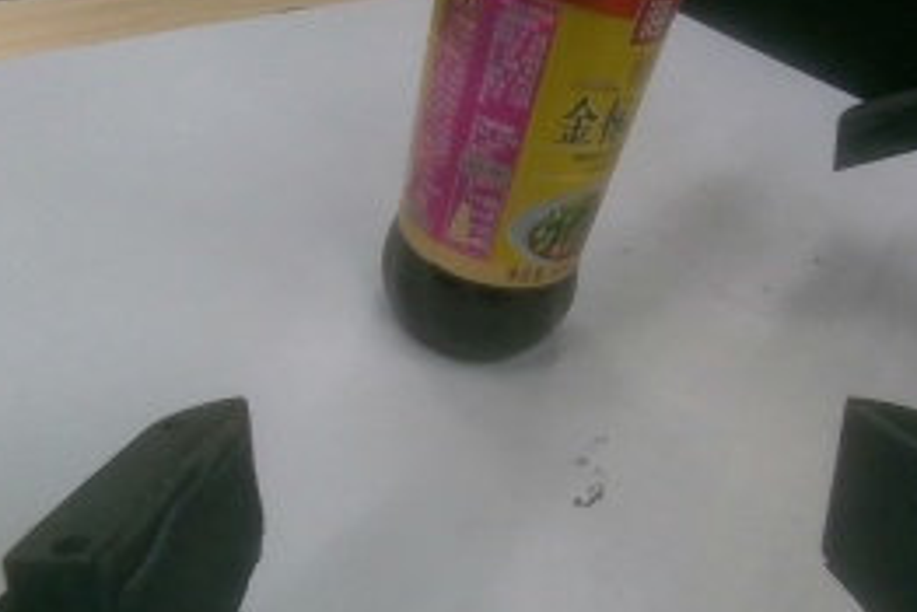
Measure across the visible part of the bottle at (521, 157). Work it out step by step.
Real size ≈ 5.6 cm
Endpoints: (414, 135), (609, 175)
Apparent size = sqrt((609 - 414)^2 + (175 - 135)^2) = 199 px
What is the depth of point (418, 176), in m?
0.220
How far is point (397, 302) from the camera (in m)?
0.248
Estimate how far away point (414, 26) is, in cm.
44.1
